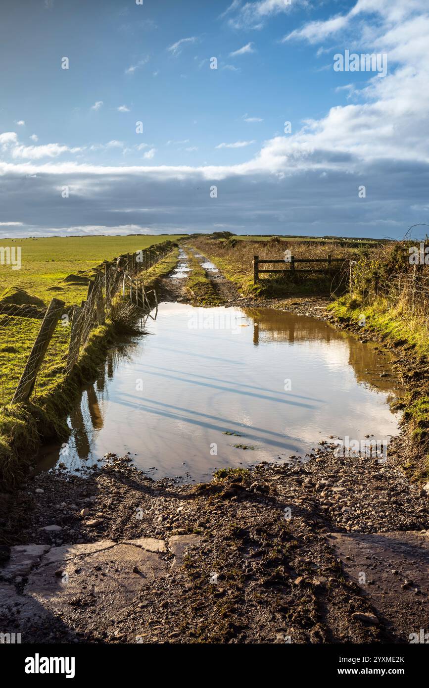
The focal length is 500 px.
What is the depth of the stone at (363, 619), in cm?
379.1
